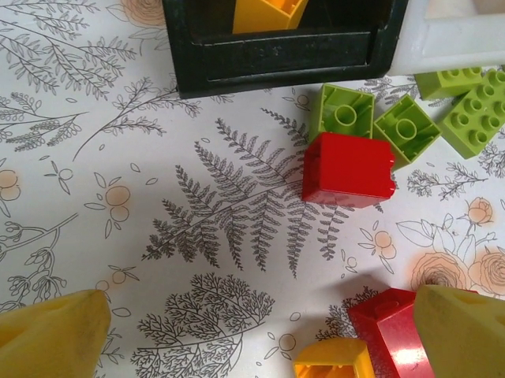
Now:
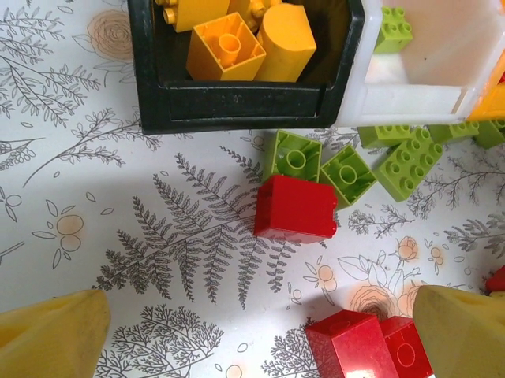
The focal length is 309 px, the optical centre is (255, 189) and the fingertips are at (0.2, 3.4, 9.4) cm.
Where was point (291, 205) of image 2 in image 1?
[342, 164]
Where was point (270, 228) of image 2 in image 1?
[319, 191]
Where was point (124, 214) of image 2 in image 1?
[168, 183]
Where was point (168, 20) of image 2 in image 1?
out of view
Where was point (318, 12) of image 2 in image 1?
out of view
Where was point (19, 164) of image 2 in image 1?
[67, 139]
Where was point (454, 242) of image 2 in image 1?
out of view
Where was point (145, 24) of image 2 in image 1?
out of view
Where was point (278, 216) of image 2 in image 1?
[328, 178]
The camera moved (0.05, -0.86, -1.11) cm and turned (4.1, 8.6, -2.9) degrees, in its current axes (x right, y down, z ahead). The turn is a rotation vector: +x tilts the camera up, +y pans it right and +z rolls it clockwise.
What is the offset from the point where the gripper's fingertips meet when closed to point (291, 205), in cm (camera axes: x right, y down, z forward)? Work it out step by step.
Same point in image 1: (342, 164)
Lens distortion: small
Corrected for the turn = (342, 164) rotated by (-4.1, -8.6, 2.9) degrees = (294, 190)
Shift in y = 190 - 205 = -15 px
Pixels from centre = 190 - 189 = 1 px
Depth = (focal length * move down - pixels from centre * move ahead) / shift = (309 * (-0.86) - 1 * (-1.11)) / (-15) = (-265.74 - (-1.11)) / (-15) = -264.63 / (-15) = 17.6 cm
Right of the camera = (x - centre x) * depth / focal length = (291 - 255) * 17.6 / 309 = 2.1 cm
Down from the camera = (y - centre y) * depth / focal length = (205 - 189) * 17.6 / 309 = 0.9 cm
Offset = (right, down, depth) - fingertips = (2.1, 0.9, 17.6) - (0.2, 3.4, 9.4) = (1.9, -2.5, 8.2) cm
Between the fingers? no
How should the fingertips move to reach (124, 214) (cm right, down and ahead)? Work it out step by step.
Same point in image 1: (168, 183)
Lens distortion: small
Corrected for the turn = (168, 183) rotated by (-4.1, -8.6, 2.9) degrees = (115, 200)
Shift in y = 200 - 214 = -14 px
Pixels from centre = 200 - 189 = 11 px
Depth = (focal length * move down - pixels from centre * move ahead) / shift = (309 * (-0.86) - 11 * (-1.11)) / (-14) = (-265.74 - (-12.21)) / (-14) = -253.53 / (-14) = 18.1 cm
Right of the camera = (x - centre x) * depth / focal length = (124 - 255) * 18.1 / 309 = -7.7 cm
Down from the camera = (y - centre y) * depth / focal length = (214 - 189) * 18.1 / 309 = 1.5 cm
Offset = (right, down, depth) - fingertips = (-7.7, 1.5, 18.1) - (0.2, 3.4, 9.4) = (-7.9, -1.9, 8.7) cm
Between the fingers? no
